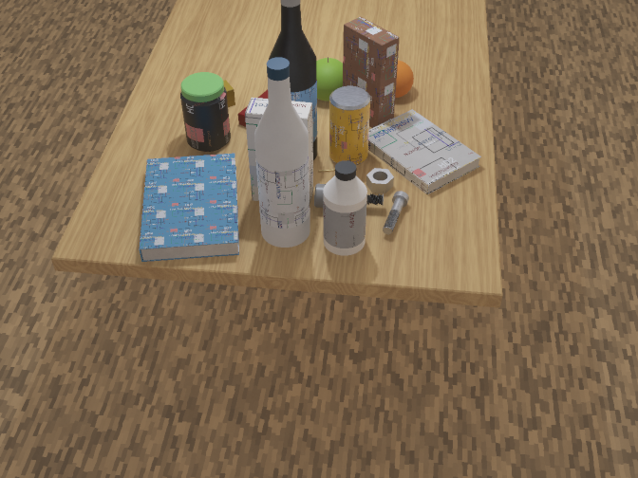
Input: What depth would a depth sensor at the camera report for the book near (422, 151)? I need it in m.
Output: It's roughly 1.40 metres from the lens.
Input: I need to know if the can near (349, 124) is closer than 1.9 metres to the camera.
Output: Yes
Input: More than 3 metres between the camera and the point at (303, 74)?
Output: No
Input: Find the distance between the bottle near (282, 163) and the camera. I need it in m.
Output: It's roughly 1.15 metres from the lens.
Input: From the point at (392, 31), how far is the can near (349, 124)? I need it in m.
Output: roughly 0.46 metres
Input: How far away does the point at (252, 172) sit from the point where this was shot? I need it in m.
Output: Depth: 1.30 metres.
